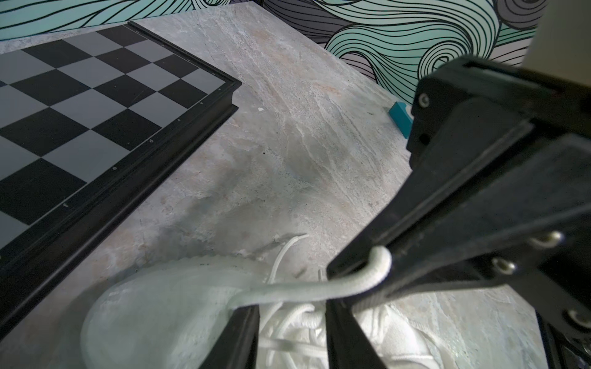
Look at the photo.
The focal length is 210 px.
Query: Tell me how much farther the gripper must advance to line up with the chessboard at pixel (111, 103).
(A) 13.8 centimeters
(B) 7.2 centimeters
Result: A
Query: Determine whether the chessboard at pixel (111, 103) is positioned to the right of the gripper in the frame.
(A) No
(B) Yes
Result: A
